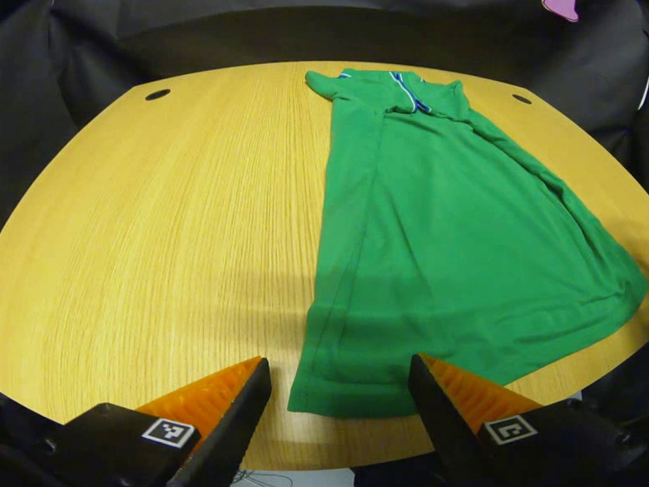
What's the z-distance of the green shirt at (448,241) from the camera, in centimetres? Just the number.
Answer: 20
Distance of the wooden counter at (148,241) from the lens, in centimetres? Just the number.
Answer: 20
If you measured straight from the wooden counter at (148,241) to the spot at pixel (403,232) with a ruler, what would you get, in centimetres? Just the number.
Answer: 22
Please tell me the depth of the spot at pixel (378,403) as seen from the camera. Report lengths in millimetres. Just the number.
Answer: 131
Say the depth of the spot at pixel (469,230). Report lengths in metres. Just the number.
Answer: 0.21
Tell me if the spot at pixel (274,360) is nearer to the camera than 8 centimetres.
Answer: no
